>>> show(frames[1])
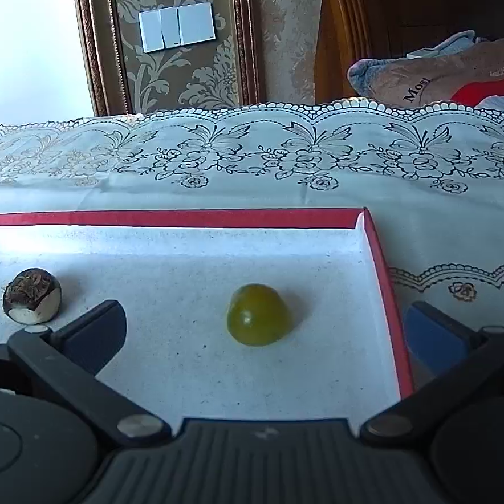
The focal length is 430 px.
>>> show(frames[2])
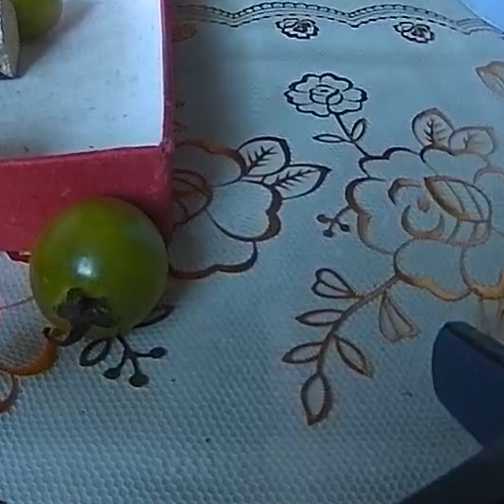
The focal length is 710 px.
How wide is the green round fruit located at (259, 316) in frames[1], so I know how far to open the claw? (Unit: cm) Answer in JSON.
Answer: {"value_cm": 3.4}
